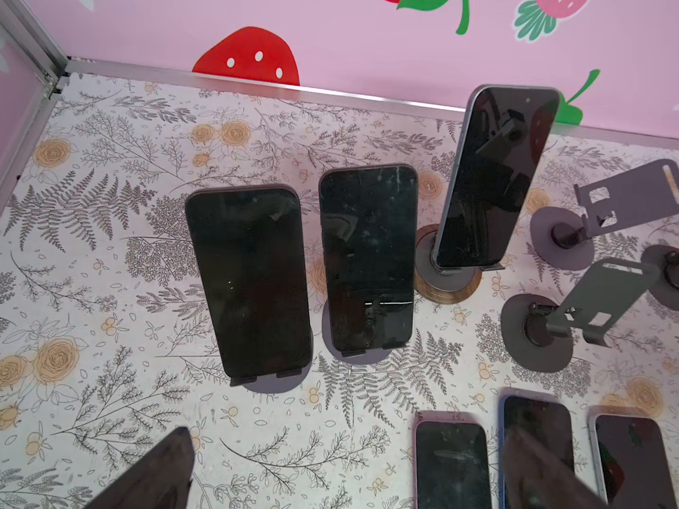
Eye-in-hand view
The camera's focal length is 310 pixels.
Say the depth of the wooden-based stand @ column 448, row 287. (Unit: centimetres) 35.4 cm
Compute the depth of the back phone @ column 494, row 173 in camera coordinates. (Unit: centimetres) 25.6 cm
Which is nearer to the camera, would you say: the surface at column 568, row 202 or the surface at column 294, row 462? the surface at column 294, row 462
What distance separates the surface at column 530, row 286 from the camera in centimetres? 36.8 cm
